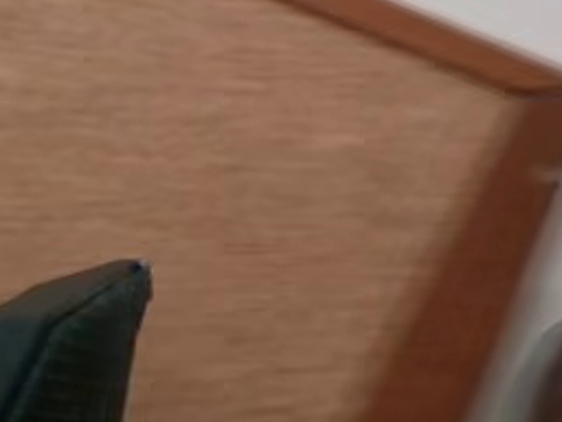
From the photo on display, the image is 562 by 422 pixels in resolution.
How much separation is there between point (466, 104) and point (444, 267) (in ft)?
0.170

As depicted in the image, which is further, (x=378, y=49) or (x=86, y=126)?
(x=378, y=49)

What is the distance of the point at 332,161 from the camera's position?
170 mm

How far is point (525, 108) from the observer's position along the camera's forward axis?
19.1 centimetres

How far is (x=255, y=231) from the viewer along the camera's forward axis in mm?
154

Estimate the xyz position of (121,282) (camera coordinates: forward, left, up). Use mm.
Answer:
(97, 17, -8)

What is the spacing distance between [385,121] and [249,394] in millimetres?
74

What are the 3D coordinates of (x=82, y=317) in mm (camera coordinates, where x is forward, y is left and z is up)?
(83, 18, -10)

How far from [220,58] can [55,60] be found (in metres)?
0.034

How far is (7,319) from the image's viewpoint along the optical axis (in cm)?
7.9

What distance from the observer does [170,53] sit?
7.39 inches

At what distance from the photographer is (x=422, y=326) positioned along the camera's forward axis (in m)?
0.143

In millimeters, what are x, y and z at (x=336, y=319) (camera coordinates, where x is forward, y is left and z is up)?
(142, -9, -18)

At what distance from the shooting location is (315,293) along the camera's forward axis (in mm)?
145

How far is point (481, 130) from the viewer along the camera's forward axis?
18.3 cm

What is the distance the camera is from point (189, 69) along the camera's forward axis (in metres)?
0.185

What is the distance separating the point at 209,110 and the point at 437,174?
0.048 meters

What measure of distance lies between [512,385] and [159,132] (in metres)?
0.081
